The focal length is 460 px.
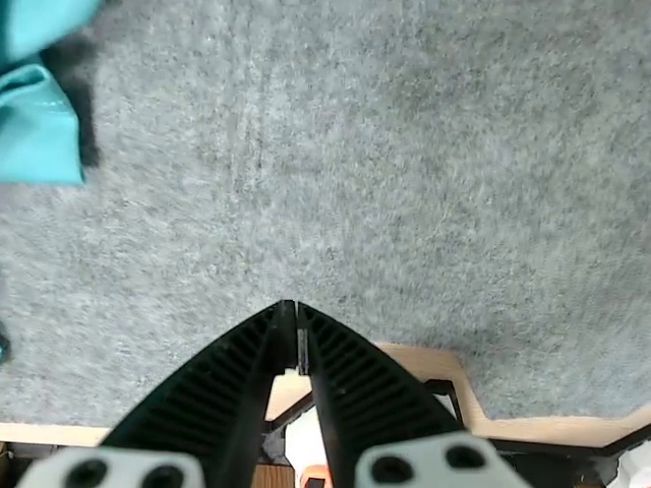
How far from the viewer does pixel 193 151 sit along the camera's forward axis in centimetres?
18.0

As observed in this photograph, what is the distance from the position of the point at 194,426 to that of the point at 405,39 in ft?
0.457

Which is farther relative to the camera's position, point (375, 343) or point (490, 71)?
point (375, 343)

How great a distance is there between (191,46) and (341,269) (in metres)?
0.111

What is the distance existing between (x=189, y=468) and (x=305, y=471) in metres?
0.224

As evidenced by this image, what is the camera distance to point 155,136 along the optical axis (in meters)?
0.176

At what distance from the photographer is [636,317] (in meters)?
0.240

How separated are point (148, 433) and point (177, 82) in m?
0.124

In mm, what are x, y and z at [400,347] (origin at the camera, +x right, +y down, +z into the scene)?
(46, 57, 243)

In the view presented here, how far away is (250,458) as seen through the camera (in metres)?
0.095

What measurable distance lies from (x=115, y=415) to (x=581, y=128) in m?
0.273

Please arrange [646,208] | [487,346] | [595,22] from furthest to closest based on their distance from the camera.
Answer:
[487,346] → [646,208] → [595,22]

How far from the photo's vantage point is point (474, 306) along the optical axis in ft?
0.756

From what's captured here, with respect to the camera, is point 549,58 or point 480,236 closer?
point 549,58

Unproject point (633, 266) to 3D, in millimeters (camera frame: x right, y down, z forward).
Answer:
(152, 13, 221)

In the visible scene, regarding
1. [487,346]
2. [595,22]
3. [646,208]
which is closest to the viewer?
[595,22]

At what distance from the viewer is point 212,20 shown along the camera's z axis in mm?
155

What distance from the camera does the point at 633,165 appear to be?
0.192m

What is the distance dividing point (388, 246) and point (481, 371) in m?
0.104

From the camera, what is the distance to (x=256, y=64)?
0.163 m

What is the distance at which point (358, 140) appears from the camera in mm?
180

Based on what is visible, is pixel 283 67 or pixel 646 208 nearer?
pixel 283 67

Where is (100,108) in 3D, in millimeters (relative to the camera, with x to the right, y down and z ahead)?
(-77, -48, 169)
